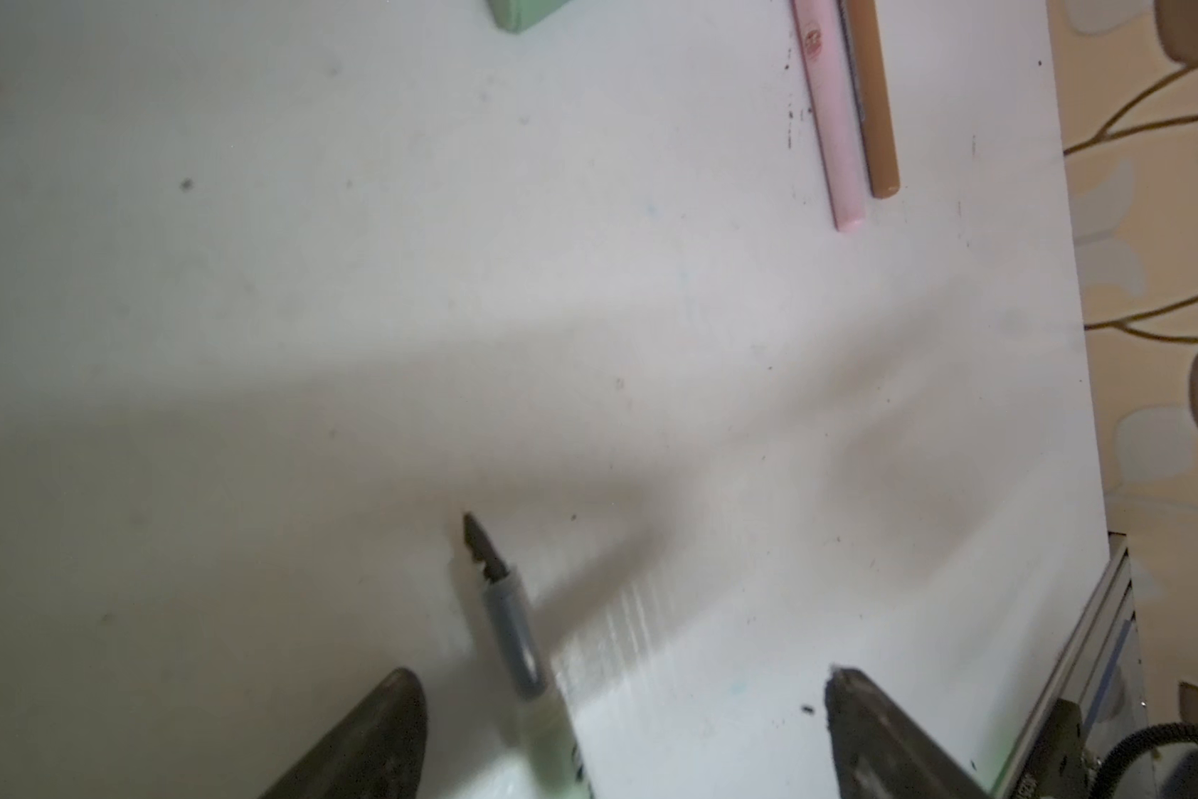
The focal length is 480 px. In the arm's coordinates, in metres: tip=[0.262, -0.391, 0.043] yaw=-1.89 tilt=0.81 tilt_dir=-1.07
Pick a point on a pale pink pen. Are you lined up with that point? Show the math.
Pale pink pen: at (827, 55)
Where the gripper would land if lowered straight down: (558, 658)
Gap right in the picture: about 0.103 m
Gap up in the picture: about 0.190 m
Picture right, in the arm's axes = (cos(yaw), sin(yaw)) = (cos(-1.89), sin(-1.89)) = (-0.314, -0.949)
Picture up, in the arm's axes = (-sin(yaw), cos(yaw)) = (0.949, -0.314)
Move = gap right * picture right + gap up * picture up = 0.103 * (-0.314, -0.949) + 0.190 * (0.949, -0.314) = (0.148, -0.157) m
New position = tip + move = (0.262, -0.391) + (0.148, -0.157) = (0.410, -0.548) m
Length of the move = sqrt(0.148^2 + (-0.157)^2) = 0.216 m
Lined up (within 0.02 m)? 0.216 >= 0.02, so no
